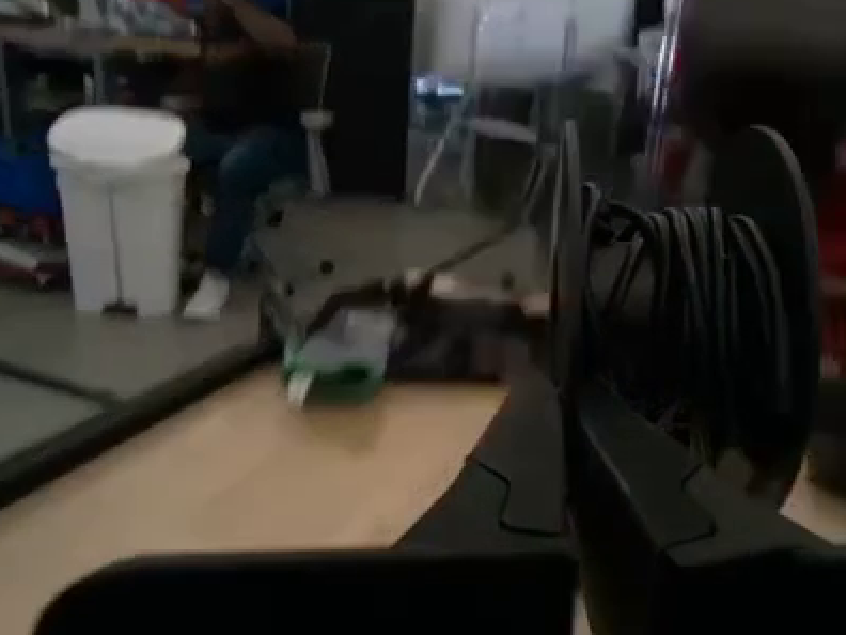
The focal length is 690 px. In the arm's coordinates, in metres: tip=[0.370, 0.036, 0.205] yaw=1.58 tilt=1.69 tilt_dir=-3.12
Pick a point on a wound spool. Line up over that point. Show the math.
Wound spool: pixel (693, 317)
Where the gripper would land: (578, 410)
Offset right in the picture ~ 0.019 m
Offset up in the picture ~ 0.014 m
Picture right, in the arm's axes = (cos(yaw), sin(yaw)) = (cos(1.58), sin(1.58)) = (-0.009, 1.000)
Picture up, in the arm's axes = (-sin(yaw), cos(yaw)) = (-1.000, -0.009)
Move = offset right * picture right + offset up * picture up = 0.019 * (-0.009, 1.000) + 0.014 * (-1.000, -0.009) = (-0.014, 0.019) m
New position = tip + move = (0.370, 0.036) + (-0.014, 0.019) = (0.356, 0.055) m
Length of the move = sqrt((-0.014)**2 + 0.019**2) = 0.024 m
Lined up before moving (within 0.02 m)? 0.024 >= 0.02, so no
